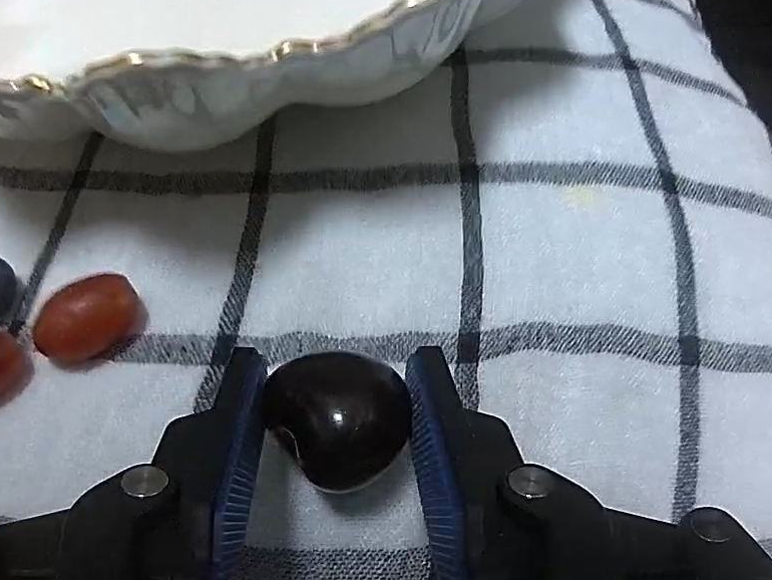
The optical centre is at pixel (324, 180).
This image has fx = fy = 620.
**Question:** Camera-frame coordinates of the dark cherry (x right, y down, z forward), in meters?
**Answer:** (0.001, 0.041, 0.108)

